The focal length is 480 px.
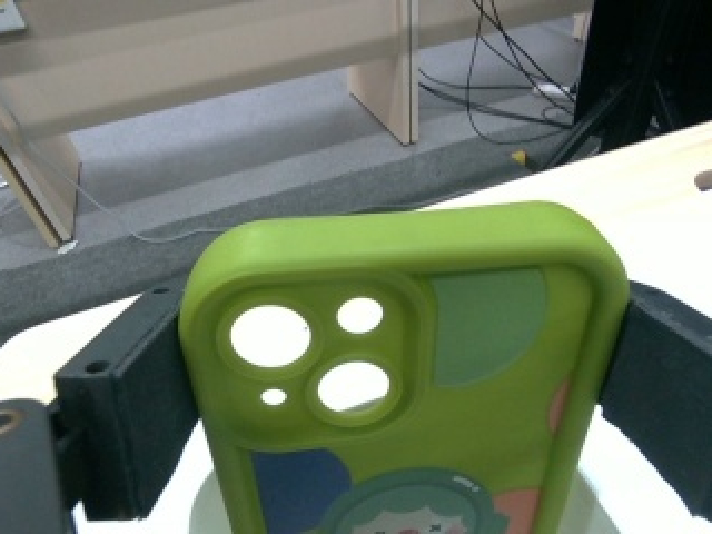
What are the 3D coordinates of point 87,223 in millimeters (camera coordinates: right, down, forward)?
(-885, -143, 1588)

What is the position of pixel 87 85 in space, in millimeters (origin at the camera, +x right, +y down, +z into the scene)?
(-726, -491, 1301)

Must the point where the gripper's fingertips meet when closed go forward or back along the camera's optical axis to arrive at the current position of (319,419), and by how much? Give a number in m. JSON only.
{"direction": "back", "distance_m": 0.031}

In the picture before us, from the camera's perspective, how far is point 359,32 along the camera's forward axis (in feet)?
4.812

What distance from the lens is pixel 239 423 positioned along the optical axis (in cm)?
8.2

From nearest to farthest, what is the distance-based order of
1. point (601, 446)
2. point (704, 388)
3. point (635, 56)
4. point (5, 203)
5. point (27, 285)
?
point (704, 388) → point (601, 446) → point (635, 56) → point (27, 285) → point (5, 203)

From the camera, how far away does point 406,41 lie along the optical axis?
4.927 ft

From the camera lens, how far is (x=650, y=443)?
78mm

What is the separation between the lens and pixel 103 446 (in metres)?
0.065

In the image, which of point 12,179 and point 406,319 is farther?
point 12,179

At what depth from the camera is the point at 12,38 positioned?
117.1 centimetres

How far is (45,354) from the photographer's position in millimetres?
306

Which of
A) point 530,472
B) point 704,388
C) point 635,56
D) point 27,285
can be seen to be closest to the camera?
point 704,388

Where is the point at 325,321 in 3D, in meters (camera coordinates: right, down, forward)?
(-0.005, 0.008, 0.074)

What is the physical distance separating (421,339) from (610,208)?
1.156 feet

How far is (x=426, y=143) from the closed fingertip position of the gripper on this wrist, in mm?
1698

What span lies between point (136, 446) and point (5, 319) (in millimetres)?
1533

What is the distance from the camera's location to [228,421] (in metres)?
0.082

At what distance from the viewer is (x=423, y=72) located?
2.133 m

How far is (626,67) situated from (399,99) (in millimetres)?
693

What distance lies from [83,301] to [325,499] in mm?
1433

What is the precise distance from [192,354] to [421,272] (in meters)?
0.039

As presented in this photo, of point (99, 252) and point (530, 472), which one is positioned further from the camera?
point (99, 252)

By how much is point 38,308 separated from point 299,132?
3.620 feet

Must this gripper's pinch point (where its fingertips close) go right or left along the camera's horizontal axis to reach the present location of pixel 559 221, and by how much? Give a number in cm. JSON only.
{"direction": "right", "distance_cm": 2.2}

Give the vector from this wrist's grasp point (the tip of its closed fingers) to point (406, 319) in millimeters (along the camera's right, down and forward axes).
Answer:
(-2, 0, -39)

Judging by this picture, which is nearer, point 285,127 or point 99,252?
point 99,252
